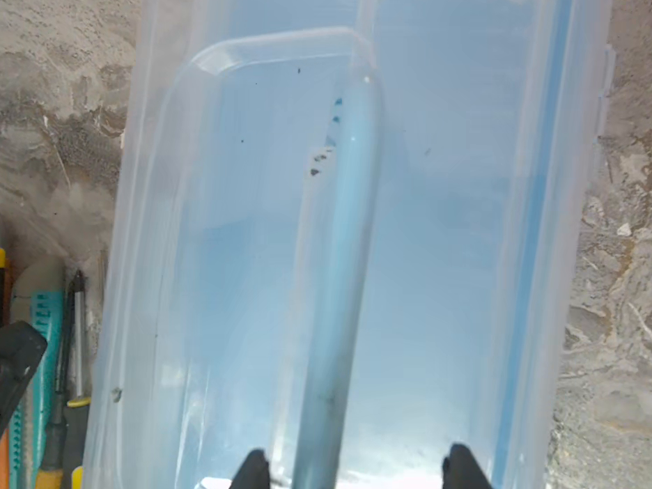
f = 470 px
sensor-to-spot at pixel <83, 160> distance: 307 mm.
the spot at pixel <28, 183> distance from viewpoint: 319 mm.
which farther the spot at pixel <637, 125> or the spot at pixel <52, 398>: The spot at pixel <52, 398>.
the spot at pixel <52, 398> → the spot at pixel <28, 183> length: 131 mm.
the spot at pixel <56, 476> depth value: 303 mm.
the spot at pixel <120, 98> to the spot at pixel <627, 167> depth separation: 77 mm.
